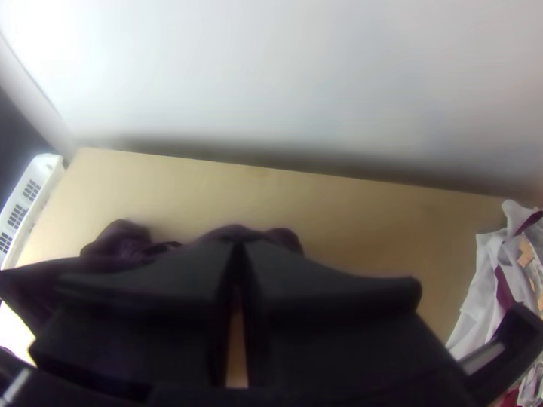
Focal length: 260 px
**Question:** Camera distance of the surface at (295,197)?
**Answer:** 17 inches

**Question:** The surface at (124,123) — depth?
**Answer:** 26 inches

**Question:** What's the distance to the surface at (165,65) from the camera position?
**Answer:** 17 inches

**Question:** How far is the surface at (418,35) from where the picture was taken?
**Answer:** 10 inches

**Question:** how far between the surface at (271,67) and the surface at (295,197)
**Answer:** 9 inches

